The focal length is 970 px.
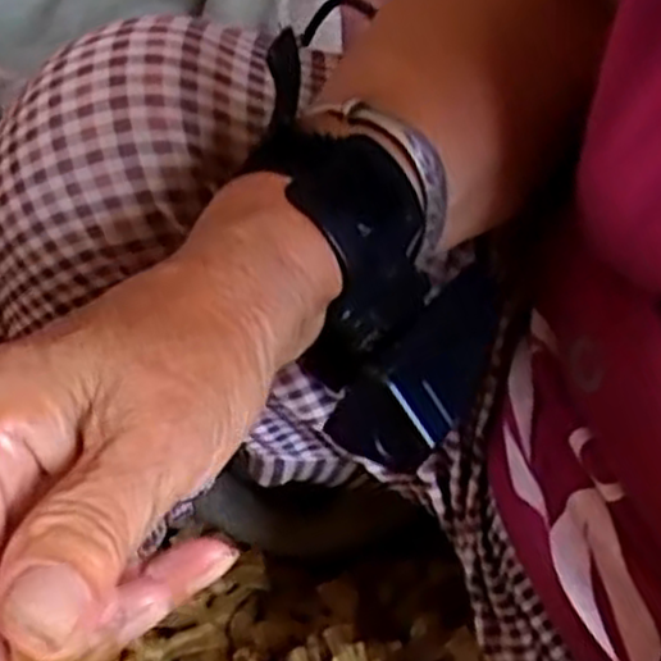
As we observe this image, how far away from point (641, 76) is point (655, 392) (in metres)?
0.091

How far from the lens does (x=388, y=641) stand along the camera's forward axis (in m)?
0.583

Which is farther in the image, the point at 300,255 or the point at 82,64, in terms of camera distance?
the point at 82,64

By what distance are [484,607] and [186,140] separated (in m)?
0.220

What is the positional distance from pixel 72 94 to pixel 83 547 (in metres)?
0.174

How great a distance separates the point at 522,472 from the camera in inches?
13.89

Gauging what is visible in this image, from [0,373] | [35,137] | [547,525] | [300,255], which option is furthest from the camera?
[547,525]

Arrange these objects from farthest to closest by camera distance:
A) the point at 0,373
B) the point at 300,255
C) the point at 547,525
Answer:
the point at 547,525
the point at 300,255
the point at 0,373

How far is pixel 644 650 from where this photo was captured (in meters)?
0.320

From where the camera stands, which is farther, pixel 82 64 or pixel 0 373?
pixel 82 64

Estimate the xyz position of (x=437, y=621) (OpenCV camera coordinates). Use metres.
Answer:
(0.062, 0.172, 0.583)

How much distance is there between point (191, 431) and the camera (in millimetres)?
206

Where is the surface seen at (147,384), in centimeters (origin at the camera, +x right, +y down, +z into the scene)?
(-4.0, 1.2, 20.7)

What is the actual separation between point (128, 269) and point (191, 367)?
0.114m

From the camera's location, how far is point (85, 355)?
0.208 m

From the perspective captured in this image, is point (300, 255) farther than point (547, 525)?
No

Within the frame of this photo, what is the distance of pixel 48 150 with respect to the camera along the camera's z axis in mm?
307

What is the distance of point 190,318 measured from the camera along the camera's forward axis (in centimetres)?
22.1

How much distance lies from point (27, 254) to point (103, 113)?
0.059 meters

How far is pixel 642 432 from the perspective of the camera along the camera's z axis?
11.73 inches

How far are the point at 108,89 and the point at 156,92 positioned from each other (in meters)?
0.016

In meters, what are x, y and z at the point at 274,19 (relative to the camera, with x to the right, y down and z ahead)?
(-0.048, -0.259, 0.804)

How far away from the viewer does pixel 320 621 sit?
605 mm
